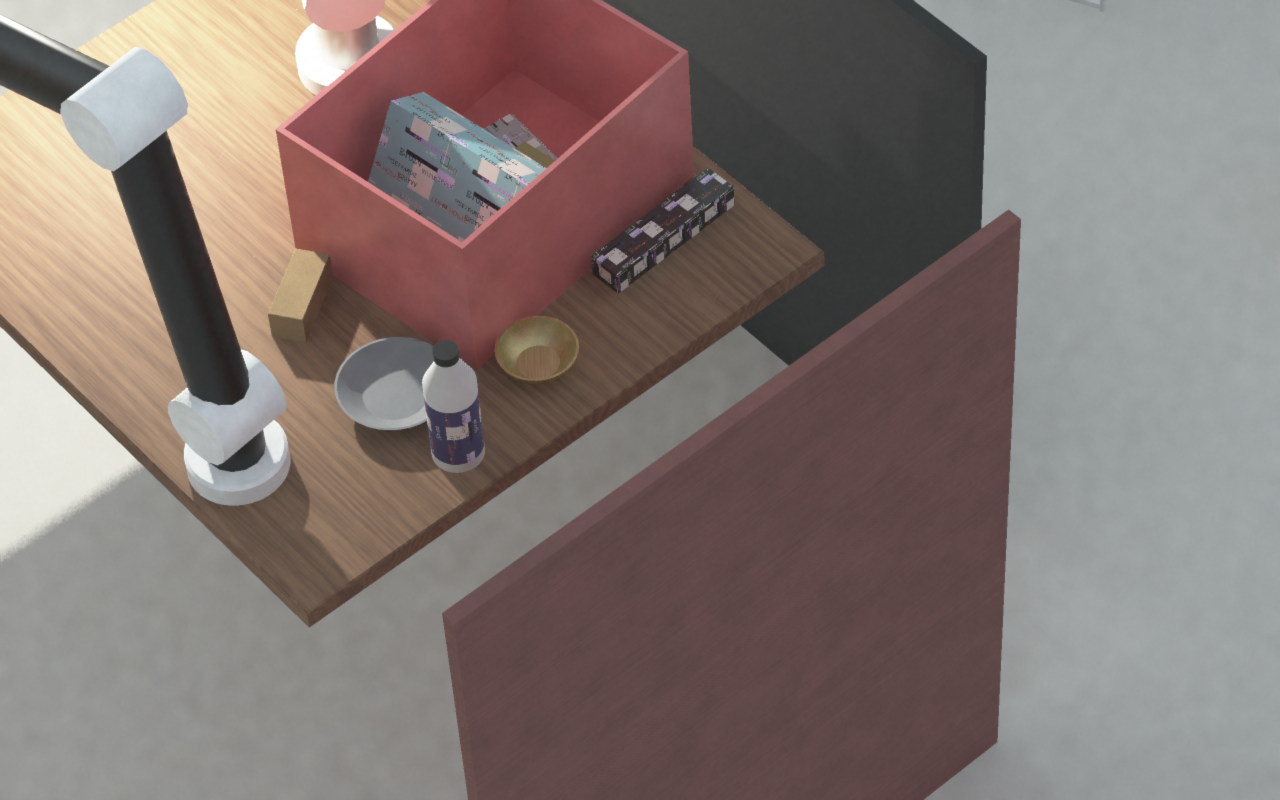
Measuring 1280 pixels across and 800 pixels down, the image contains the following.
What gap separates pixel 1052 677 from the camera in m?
5.364

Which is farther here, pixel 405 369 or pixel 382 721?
pixel 382 721

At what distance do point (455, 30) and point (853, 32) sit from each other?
50.4cm

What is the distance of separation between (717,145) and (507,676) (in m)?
1.380

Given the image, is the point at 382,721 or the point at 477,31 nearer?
the point at 477,31

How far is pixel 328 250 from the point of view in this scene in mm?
4865

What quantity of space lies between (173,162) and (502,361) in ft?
1.887

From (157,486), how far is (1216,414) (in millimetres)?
1485

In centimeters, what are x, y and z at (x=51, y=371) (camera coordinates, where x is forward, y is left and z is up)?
(484.4, 70.8, 3.4)

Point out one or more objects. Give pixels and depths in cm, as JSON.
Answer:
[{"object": "bowl", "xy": [536, 349], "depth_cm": 480.8}, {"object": "box", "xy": [662, 230], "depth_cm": 487.5}]

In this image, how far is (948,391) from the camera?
15.158 ft

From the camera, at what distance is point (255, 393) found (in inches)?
181.23

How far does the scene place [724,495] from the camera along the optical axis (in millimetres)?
4407

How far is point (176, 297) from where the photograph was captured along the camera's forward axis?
446.7 centimetres

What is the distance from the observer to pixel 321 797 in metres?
5.295

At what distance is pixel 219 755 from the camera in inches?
210.38

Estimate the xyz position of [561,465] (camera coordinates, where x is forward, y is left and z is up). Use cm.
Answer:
(562.5, 11.0, -9.1)
